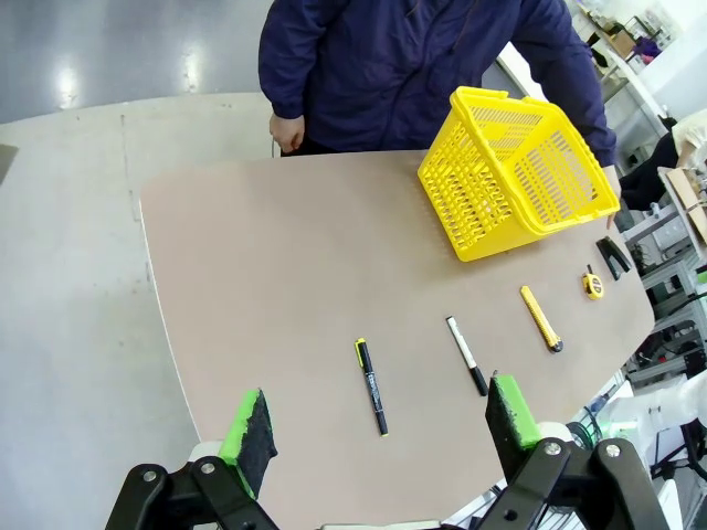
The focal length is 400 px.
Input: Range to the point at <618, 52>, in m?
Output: Relative to the camera, the point at <618, 52> sits at a depth of 2.706 m.
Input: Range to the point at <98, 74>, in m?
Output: Relative to the camera, the point at <98, 74> sits at a depth of 1.446 m.
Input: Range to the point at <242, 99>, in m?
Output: Relative to the camera, the point at <242, 99> sits at a depth of 1.726 m.
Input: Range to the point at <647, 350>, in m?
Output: Relative to the camera, the point at <647, 350> sits at a depth of 2.106 m.
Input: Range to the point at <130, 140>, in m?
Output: Relative to the camera, the point at <130, 140> sits at a depth of 1.405 m.
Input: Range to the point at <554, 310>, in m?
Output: Relative to the camera, the point at <554, 310> sits at a depth of 0.743 m.
